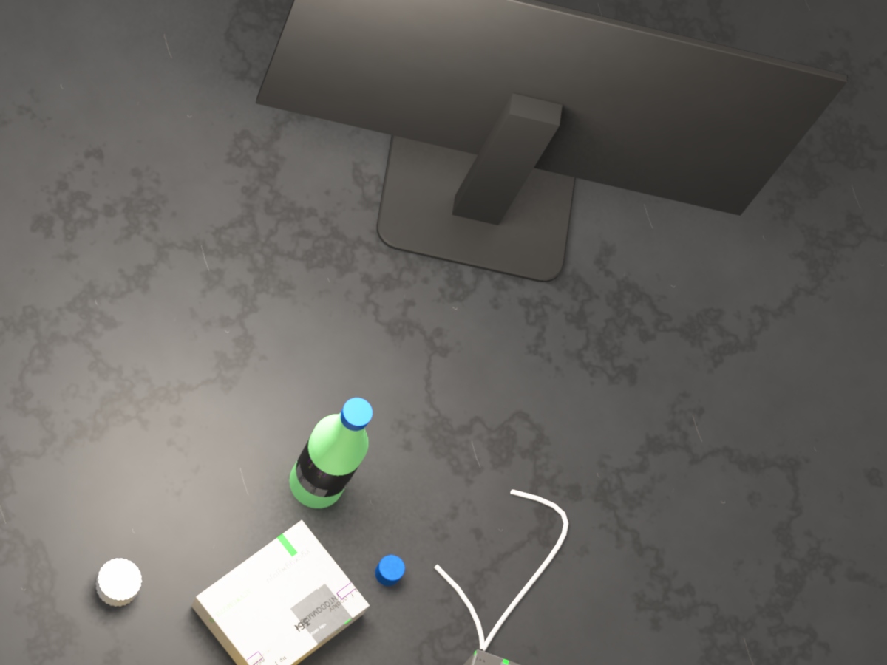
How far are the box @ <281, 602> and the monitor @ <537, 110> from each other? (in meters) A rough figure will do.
roughly 0.6 metres
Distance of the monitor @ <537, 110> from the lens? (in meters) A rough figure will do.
roughly 3.1 metres
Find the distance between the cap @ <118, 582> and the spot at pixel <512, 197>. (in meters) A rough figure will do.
roughly 0.6 metres
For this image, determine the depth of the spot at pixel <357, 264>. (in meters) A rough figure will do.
roughly 3.2 metres
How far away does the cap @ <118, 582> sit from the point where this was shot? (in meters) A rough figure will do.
roughly 3.0 metres
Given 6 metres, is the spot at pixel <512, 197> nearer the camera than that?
yes
